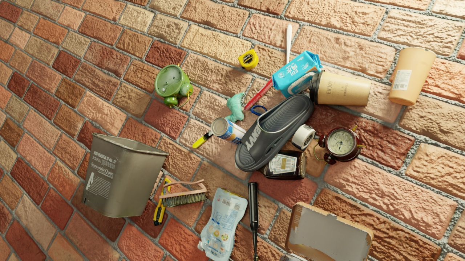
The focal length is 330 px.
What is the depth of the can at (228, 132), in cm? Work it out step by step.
Edge pixels: (212, 122), (241, 138)
True size across the line of sight ~ 9.4 cm
Size in pixels = sqrt((241 - 212)**2 + (138 - 122)**2) = 33 px
Distance from the camera = focal length * true size / size in pixels = 330 * 9.4 / 33 = 94.0 cm
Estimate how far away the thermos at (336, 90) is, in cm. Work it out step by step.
Edge pixels: (309, 85), (368, 96)
True size across the line of sight ~ 15.4 cm
Size in pixels = sqrt((368 - 309)**2 + (96 - 85)**2) = 60 px
Distance from the camera = focal length * true size / size in pixels = 330 * 15.4 / 60 = 84.7 cm
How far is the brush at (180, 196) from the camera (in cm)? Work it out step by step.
Edge pixels: (159, 196), (206, 189)
True size across the line of sight ~ 14.2 cm
Size in pixels = sqrt((206 - 159)**2 + (196 - 189)**2) = 48 px
Distance from the camera = focal length * true size / size in pixels = 330 * 14.2 / 48 = 97.6 cm
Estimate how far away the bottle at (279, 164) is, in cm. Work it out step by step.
Edge pixels: (257, 170), (305, 173)
True size across the line of sight ~ 12.8 cm
Size in pixels = sqrt((305 - 257)**2 + (173 - 170)**2) = 48 px
Distance from the camera = focal length * true size / size in pixels = 330 * 12.8 / 48 = 88.0 cm
